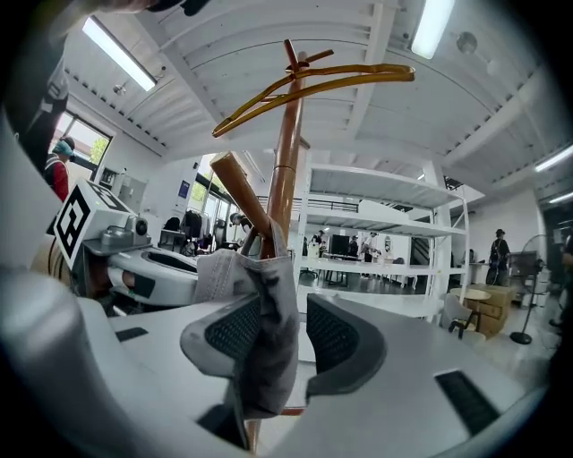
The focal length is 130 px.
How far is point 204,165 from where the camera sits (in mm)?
3835

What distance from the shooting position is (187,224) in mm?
3243

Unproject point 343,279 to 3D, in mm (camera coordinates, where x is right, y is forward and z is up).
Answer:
(1449, 3171, -1326)

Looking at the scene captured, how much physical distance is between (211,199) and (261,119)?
3.73 meters

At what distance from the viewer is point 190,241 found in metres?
3.35

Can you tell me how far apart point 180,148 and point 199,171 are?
151.1 cm

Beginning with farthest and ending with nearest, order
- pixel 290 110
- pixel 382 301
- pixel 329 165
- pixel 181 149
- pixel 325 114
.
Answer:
1. pixel 181 149
2. pixel 325 114
3. pixel 382 301
4. pixel 329 165
5. pixel 290 110

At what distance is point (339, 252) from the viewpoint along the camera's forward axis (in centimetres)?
288.3

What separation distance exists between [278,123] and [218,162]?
2327 millimetres

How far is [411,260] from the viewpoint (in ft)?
9.03

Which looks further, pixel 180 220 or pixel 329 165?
pixel 180 220

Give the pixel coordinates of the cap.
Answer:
(269, 332)

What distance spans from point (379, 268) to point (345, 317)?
1.21 meters

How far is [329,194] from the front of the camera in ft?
5.57

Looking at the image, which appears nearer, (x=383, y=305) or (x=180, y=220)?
(x=383, y=305)

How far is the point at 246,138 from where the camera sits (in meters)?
1.97

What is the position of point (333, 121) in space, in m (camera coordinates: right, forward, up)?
(0.683, 1.608, 1.544)

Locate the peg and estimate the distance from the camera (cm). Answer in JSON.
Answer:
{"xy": [237, 183], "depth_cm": 10.4}

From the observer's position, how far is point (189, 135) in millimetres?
2004
